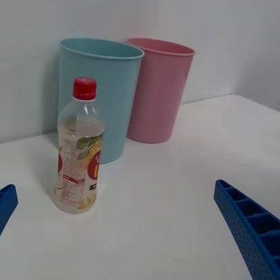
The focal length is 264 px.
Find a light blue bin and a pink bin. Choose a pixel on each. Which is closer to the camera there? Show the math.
Light blue bin: pixel (102, 95), depth ≈ 46.9 cm
Pink bin: pixel (158, 88), depth ≈ 57.5 cm
Depths: 46.9 < 57.5
Answer: light blue bin
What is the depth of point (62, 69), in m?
0.48
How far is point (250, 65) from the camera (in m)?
1.07
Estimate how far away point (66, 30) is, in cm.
54.2
